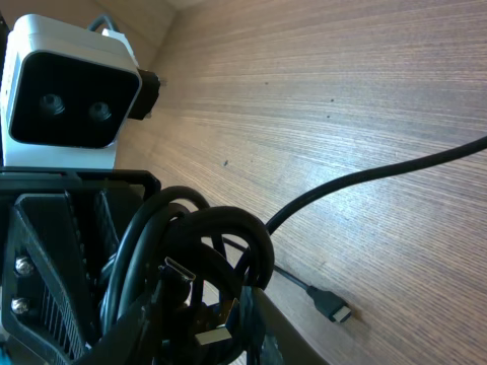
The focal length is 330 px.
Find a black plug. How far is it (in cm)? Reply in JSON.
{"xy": [332, 307], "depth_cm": 29.4}
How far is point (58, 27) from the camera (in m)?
0.114
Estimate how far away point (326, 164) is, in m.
0.358
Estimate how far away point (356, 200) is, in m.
0.317
